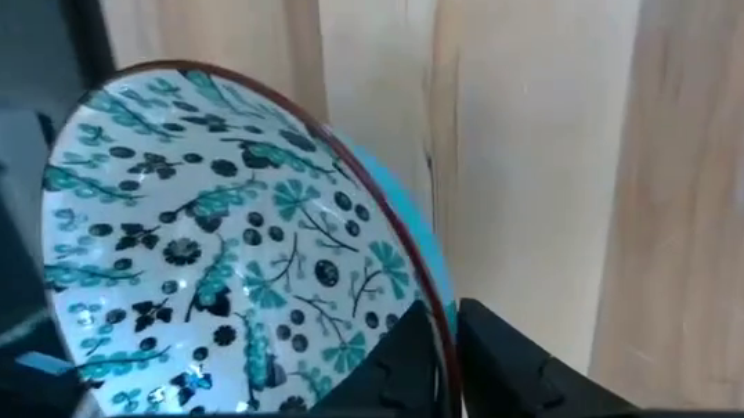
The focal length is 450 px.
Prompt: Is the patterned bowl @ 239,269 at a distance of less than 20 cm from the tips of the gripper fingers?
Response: Yes

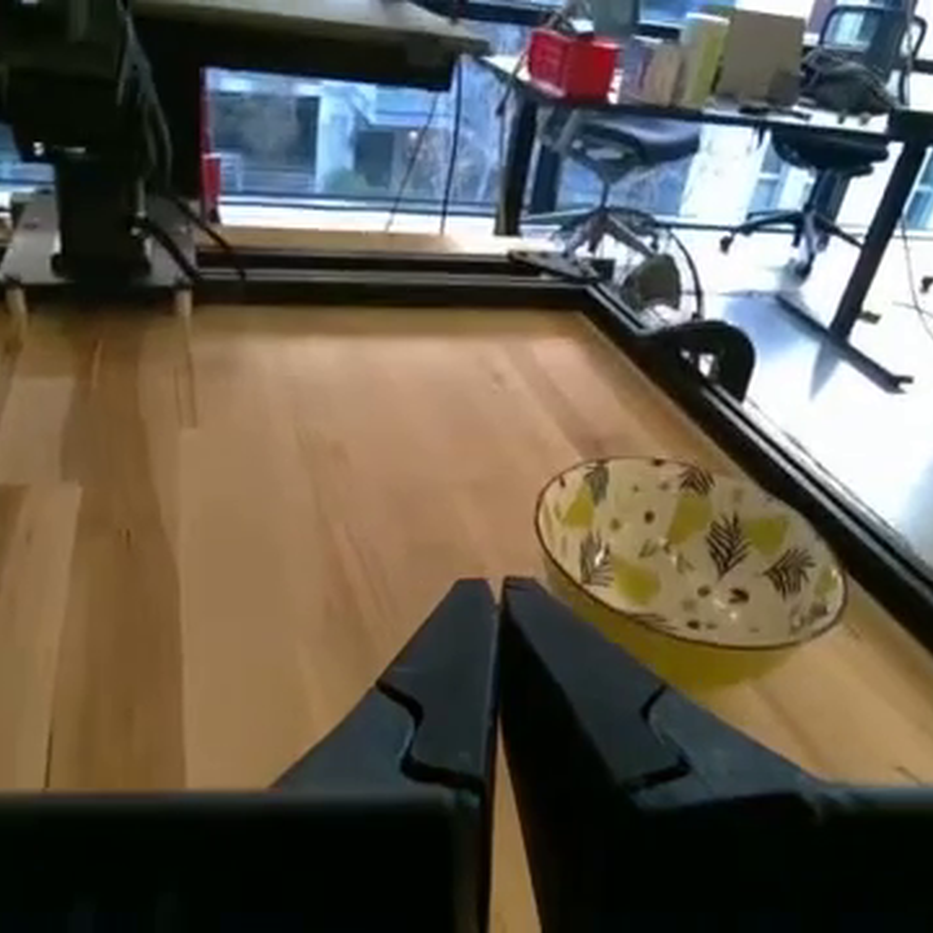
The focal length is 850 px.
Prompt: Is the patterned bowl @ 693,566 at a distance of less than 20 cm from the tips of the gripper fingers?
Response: No

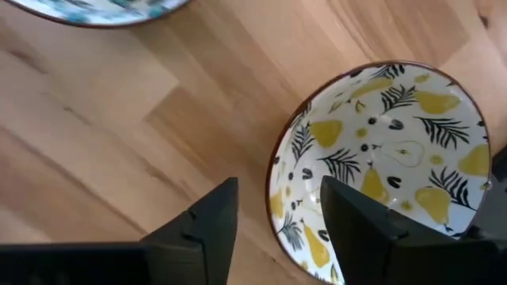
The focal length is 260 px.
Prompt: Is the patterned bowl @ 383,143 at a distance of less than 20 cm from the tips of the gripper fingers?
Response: Yes

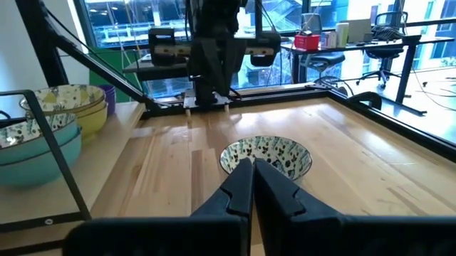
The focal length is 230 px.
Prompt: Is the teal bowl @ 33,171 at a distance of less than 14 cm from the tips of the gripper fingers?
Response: No

